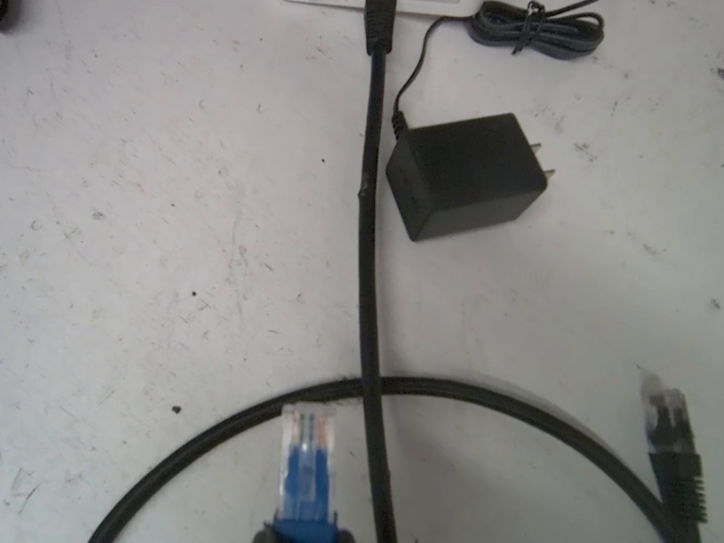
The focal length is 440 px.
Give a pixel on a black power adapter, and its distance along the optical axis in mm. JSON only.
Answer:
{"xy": [466, 179], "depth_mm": 171}

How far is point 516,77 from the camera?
9.26 inches

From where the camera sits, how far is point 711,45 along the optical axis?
0.281 meters

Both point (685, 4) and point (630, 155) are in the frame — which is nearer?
point (630, 155)

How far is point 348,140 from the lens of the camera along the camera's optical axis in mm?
196

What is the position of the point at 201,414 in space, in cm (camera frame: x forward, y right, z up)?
(14.2, -5.5, -4.6)

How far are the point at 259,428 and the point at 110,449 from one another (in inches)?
1.93

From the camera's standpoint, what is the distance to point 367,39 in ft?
0.676

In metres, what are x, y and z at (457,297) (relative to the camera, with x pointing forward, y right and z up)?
(0.184, 0.037, -0.010)

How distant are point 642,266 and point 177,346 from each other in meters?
0.201

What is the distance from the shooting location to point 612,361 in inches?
7.60

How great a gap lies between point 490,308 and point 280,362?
0.289 feet

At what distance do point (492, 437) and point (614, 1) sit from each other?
241mm

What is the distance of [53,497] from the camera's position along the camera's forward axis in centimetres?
12.2

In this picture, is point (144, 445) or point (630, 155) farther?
point (630, 155)

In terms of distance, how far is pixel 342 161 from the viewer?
192mm

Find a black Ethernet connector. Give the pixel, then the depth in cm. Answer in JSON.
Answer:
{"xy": [379, 0], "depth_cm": 20.3}

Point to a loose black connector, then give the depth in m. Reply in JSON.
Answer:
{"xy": [669, 432], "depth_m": 0.176}

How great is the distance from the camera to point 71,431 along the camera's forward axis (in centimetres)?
12.9

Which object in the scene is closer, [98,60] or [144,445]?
[144,445]
